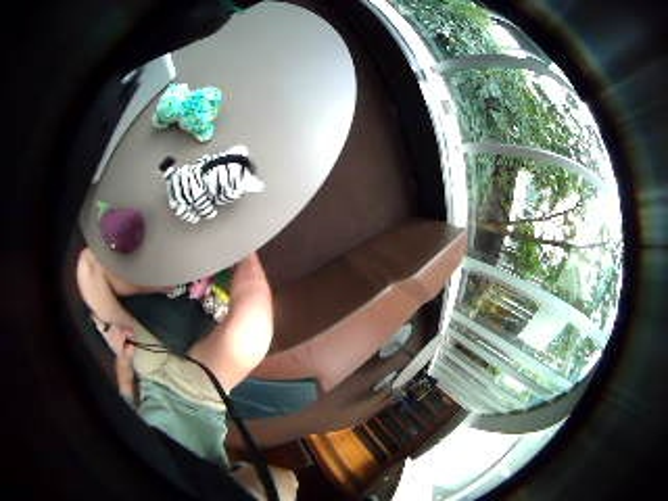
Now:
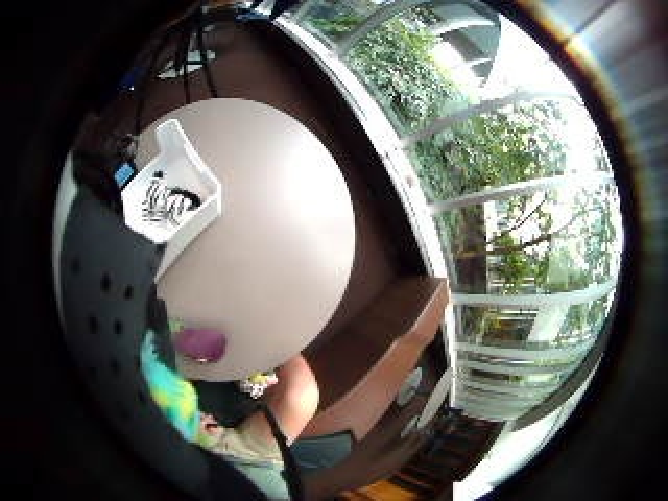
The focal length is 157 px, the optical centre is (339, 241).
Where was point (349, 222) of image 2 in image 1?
[348, 93]
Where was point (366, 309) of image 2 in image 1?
[366, 243]
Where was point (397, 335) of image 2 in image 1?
[396, 278]
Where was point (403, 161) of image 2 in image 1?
[441, 85]
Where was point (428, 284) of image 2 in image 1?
[445, 232]
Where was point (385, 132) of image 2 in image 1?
[420, 50]
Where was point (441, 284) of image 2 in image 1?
[460, 235]
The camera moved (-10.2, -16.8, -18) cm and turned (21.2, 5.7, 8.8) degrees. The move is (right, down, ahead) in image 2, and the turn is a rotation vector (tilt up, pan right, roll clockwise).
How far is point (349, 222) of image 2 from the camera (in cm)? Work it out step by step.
Match in image 1: (348, 93)
Lens distortion: too large to triangulate
Depth ≈ 59.9 cm
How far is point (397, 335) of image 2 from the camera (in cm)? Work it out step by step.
Match in image 1: (396, 278)
Lens distortion: too large to triangulate
Depth ≈ 82.6 cm
